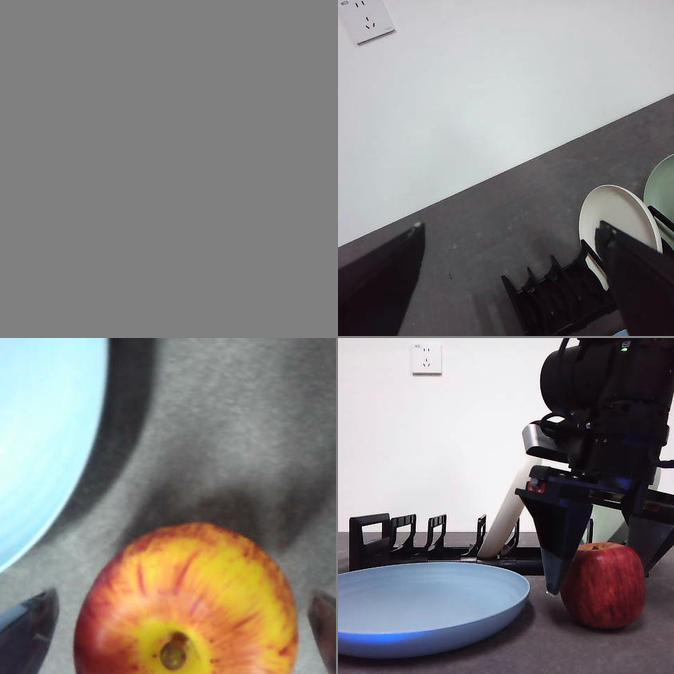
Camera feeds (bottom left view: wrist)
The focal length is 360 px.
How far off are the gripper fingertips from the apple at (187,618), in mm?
38

